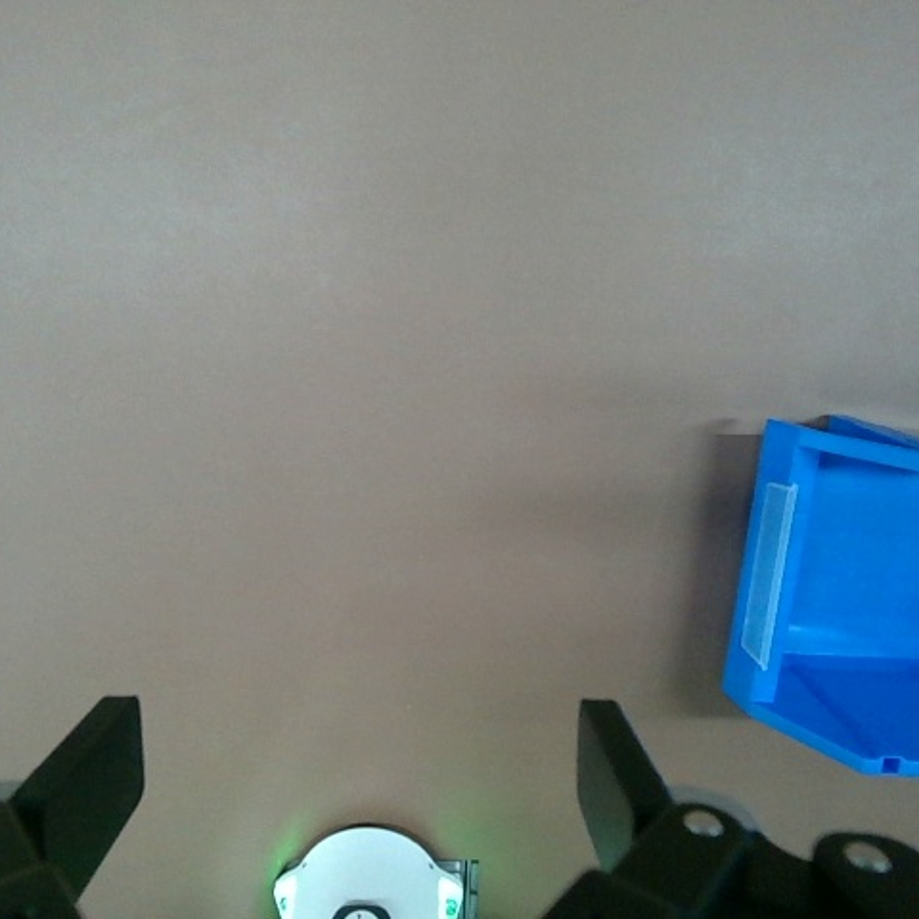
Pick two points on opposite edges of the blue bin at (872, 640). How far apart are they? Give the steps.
Actual size: about 25.4 cm
Opposite edges: (866, 772), (885, 428)
Size in the image = sqrt((885 - 866)^2 + (772 - 428)^2) = 345 px
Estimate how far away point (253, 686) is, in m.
0.692
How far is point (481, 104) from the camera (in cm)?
57.6
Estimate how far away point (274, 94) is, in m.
0.578
